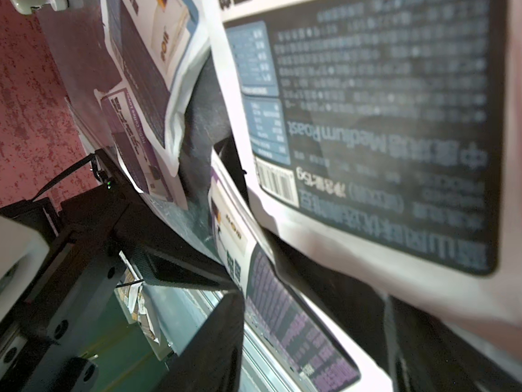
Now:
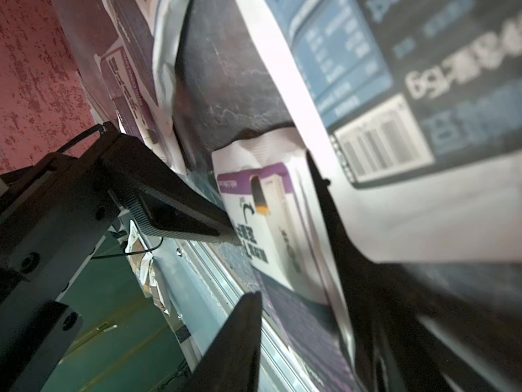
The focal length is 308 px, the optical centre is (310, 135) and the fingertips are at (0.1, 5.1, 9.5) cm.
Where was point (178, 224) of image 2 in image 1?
[181, 277]
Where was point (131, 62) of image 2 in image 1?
[136, 104]
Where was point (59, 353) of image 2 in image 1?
out of view
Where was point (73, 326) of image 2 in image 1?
[91, 376]
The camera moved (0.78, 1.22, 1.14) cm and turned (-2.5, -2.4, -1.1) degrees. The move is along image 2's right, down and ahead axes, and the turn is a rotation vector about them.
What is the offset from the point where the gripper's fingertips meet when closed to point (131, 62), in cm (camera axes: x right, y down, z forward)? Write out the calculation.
Same point in image 1: (136, 104)
Lens distortion: small, but non-square pixels can throw off triangulation
Estimated depth ≈ 17.4 cm
Right of the camera ≈ -10.2 cm
Down from the camera ≈ -3.8 cm
Offset = (right, down, depth) − fingertips = (-10.2, -3.8, 17.4) − (0.1, 5.1, 9.5) = (-10.3, -8.9, 7.9) cm
Is that point where the fingertips would close? no
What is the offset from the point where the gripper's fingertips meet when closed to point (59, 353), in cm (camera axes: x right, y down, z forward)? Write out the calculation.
Same point in image 1: out of view, so can't triangulate
Estimated depth ≈ 15.1 cm
Right of the camera ≈ -12.4 cm
Down from the camera ≈ 10.0 cm
Offset = (right, down, depth) − fingertips = (-12.4, 10.0, 15.1) − (0.1, 5.1, 9.5) = (-12.5, 4.9, 5.6) cm
Is that point where the fingertips would close? no
